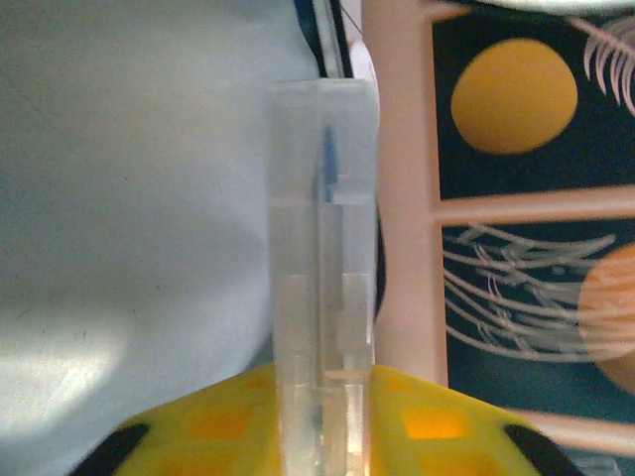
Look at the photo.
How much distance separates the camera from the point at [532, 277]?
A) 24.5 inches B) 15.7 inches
A
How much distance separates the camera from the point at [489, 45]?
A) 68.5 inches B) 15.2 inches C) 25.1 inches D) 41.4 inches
C
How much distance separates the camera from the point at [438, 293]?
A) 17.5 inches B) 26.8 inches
B
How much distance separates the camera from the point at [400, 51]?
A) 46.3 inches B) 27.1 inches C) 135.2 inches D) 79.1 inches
B
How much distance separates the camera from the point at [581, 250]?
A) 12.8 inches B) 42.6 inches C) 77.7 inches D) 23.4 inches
D
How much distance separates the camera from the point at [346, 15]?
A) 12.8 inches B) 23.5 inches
B
